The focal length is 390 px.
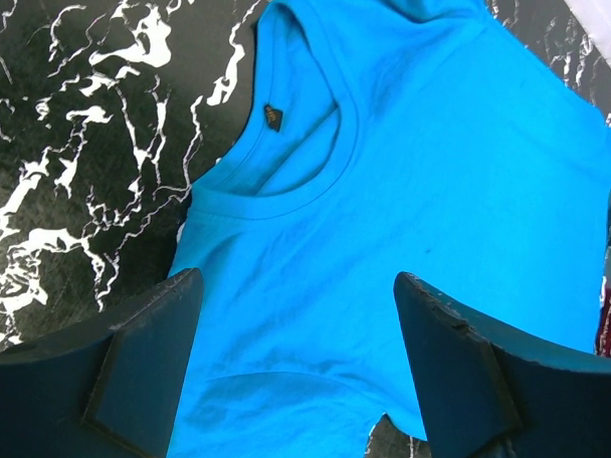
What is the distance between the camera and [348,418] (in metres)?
0.318

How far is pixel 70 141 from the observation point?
226 mm

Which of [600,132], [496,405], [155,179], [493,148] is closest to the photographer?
[496,405]

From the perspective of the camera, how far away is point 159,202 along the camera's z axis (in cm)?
25.1

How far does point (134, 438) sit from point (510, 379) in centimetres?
8.2

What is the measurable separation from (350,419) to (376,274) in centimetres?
12.1

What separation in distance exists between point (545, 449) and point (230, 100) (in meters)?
0.267

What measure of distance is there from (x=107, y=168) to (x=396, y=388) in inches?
11.45

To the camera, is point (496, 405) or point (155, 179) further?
point (155, 179)

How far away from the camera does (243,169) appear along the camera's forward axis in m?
0.279

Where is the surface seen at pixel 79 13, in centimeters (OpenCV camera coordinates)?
(-13.4, -12.8, 23.1)

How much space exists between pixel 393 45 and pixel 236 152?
0.593 feet

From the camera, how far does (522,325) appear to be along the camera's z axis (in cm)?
45.4

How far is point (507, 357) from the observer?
0.227 ft

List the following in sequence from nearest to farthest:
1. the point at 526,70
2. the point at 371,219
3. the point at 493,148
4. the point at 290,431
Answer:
the point at 290,431
the point at 371,219
the point at 493,148
the point at 526,70

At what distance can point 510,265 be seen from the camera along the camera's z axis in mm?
445

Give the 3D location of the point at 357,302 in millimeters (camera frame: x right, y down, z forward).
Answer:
(43, 62, 328)

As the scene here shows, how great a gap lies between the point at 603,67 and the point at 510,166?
1.043 feet

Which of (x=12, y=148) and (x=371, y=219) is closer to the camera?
(x=12, y=148)

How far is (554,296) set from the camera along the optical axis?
494mm

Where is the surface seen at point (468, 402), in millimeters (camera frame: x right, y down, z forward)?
(35, 37, 84)

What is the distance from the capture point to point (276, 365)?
0.934ft

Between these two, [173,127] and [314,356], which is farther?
[314,356]
